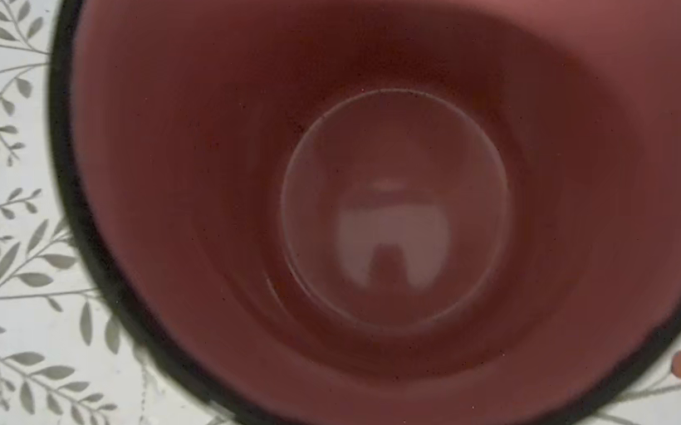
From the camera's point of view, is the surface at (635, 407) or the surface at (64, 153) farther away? surface at (635, 407)
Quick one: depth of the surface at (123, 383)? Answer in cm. 19
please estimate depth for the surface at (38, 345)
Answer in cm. 19
